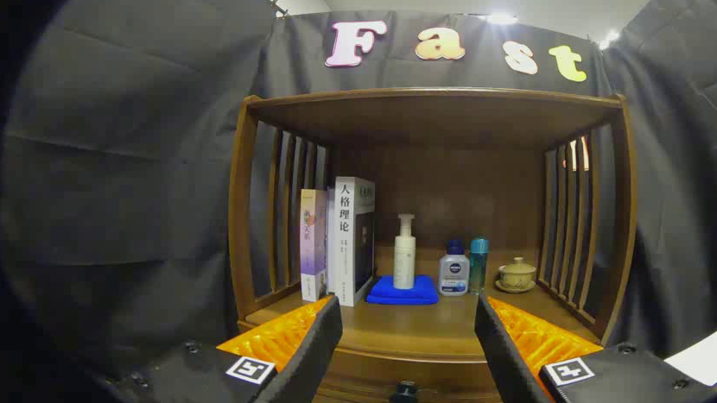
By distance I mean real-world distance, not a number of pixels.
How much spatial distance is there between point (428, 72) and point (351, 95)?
3.946 ft

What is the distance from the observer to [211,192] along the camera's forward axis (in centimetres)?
90.8

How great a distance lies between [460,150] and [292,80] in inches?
41.95

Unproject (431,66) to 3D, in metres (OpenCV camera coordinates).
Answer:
(0.358, -0.828, 1.316)

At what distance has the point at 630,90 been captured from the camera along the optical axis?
0.783m

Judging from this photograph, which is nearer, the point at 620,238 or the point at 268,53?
the point at 620,238

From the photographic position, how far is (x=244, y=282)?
406 mm

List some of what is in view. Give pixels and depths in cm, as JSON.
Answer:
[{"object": "white pump bottle", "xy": [405, 253], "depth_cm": 55.4}, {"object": "drawer", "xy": [410, 377], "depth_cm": 30.3}, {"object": "small lidded cup", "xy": [517, 275], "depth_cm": 48.7}, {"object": "squat blue-capped bottle", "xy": [453, 268], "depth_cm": 52.1}, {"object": "folded blue cloth", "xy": [391, 295], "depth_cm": 50.3}, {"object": "countertop", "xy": [410, 333], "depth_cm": 37.7}]

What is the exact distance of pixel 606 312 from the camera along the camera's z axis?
0.759 feet

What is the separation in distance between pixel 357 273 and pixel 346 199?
0.158 meters

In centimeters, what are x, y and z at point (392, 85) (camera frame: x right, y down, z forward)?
(15.5, -69.6, 135.5)

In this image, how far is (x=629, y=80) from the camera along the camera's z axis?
0.780 metres

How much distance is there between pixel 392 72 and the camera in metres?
1.361

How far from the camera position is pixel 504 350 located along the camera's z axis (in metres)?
0.085

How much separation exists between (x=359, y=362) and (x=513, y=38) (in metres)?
1.843

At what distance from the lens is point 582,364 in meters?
0.052

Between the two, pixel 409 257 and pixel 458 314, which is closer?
pixel 458 314

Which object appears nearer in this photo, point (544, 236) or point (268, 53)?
point (544, 236)
